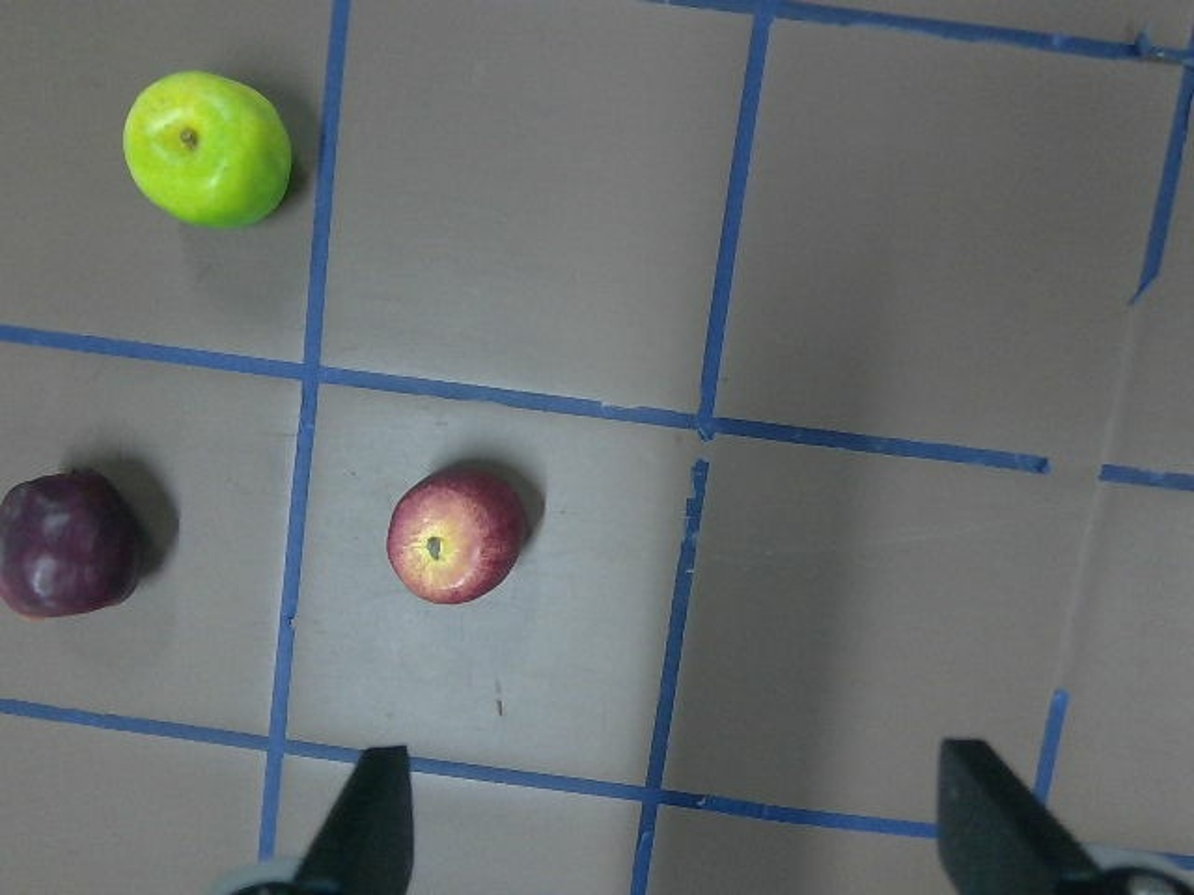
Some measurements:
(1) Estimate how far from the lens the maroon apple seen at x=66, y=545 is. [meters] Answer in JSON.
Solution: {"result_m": 0.47}
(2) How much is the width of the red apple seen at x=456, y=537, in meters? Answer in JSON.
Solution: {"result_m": 0.08}
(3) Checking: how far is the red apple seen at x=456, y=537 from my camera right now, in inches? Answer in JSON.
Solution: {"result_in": 18}
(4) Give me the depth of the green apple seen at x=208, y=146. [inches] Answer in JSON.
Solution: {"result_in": 17}
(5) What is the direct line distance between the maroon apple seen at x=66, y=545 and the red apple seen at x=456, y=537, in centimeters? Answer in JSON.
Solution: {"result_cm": 22}
